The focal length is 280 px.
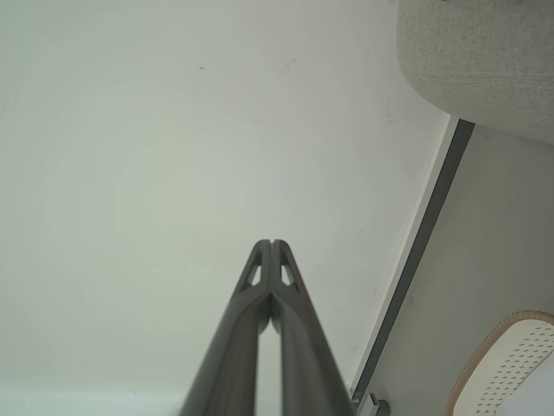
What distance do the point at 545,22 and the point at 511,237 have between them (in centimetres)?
49.1

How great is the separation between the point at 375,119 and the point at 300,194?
22.9 cm

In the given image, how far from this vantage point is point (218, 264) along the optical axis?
28.85 inches

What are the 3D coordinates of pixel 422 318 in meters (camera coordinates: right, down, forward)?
(0.400, 0.302, 0.748)

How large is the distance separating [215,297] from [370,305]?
47.1cm

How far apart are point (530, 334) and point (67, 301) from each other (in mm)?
1007

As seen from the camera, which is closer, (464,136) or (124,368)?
(464,136)

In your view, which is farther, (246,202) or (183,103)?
(246,202)

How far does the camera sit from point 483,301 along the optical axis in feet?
1.855

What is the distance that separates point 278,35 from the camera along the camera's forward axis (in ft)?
1.764

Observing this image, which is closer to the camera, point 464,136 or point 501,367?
point 501,367

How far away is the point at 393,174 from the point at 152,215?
22.77 inches

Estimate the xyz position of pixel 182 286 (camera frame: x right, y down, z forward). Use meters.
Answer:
(-0.259, 0.215, 0.752)

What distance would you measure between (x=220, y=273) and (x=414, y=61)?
2.051ft

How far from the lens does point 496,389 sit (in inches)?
16.41

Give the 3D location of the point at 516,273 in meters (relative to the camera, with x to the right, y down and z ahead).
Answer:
(0.444, 0.119, 0.501)

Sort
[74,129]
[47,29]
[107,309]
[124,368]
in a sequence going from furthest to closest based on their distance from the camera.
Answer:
[124,368] → [107,309] → [74,129] → [47,29]

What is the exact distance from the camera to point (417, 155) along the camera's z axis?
2.159ft

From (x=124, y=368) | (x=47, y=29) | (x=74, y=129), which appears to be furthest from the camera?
(x=124, y=368)

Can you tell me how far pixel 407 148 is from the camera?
2.128 feet

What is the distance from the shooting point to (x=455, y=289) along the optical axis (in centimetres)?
64.4

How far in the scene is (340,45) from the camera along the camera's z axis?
0.553 m

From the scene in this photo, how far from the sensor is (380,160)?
655mm
